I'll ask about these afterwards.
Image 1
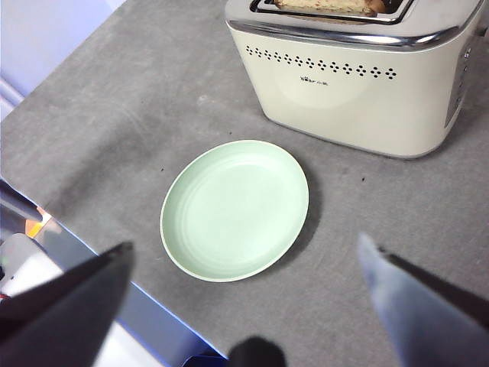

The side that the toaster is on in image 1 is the right.
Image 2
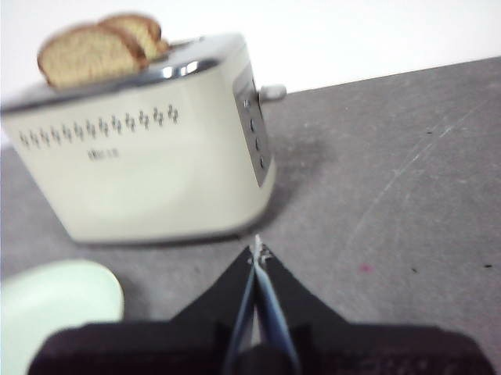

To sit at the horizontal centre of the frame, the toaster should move right.
